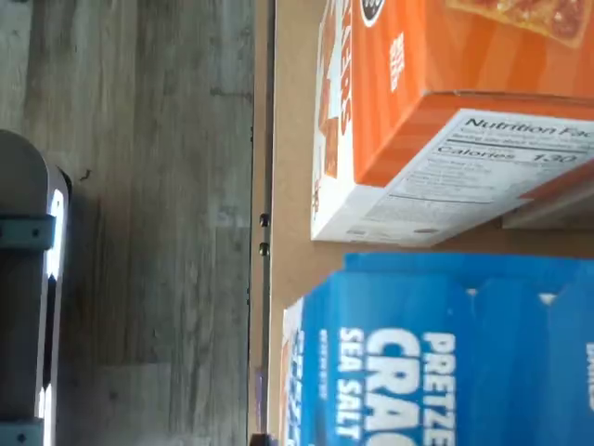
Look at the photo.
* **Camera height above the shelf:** 13 inches
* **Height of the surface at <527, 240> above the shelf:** 0 inches
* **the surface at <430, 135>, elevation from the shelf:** 7 inches
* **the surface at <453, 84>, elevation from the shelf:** 8 inches
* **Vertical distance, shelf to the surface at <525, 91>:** 8 inches
